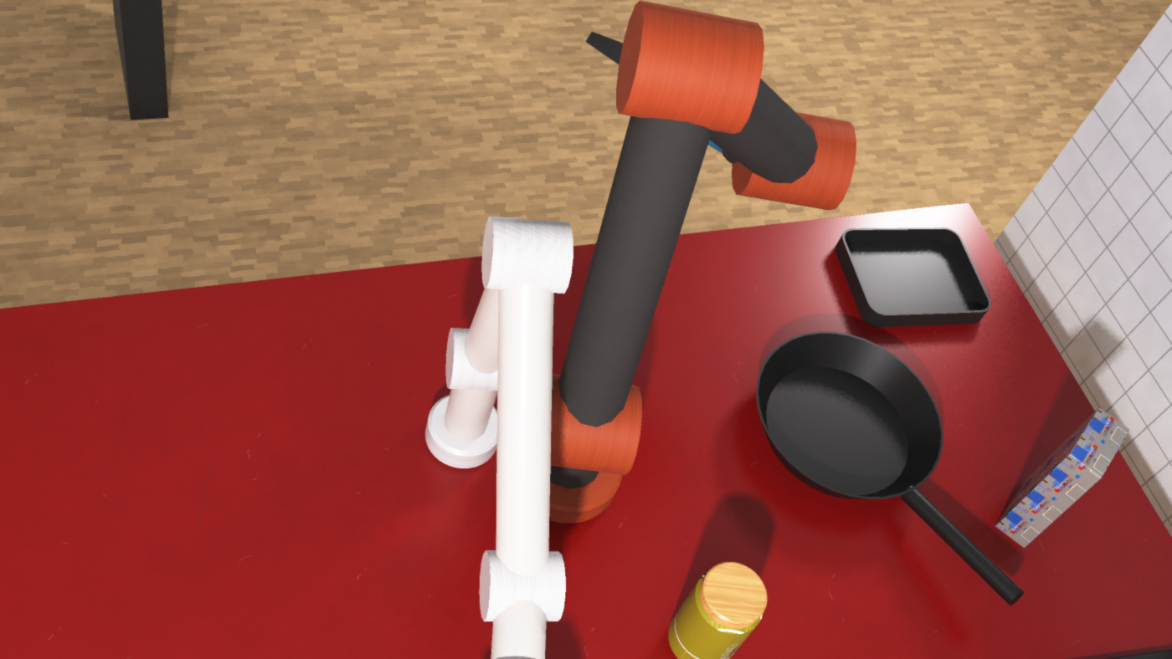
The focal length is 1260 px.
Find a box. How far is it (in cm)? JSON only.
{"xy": [1063, 477], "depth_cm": 142.3}
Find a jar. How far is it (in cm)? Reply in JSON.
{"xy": [718, 613], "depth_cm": 124.2}
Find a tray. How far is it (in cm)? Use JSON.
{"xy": [912, 277], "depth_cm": 175.0}
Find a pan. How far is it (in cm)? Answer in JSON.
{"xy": [861, 430], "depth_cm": 157.2}
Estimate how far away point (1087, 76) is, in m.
3.553
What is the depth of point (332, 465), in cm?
138.7
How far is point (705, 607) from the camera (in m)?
1.254
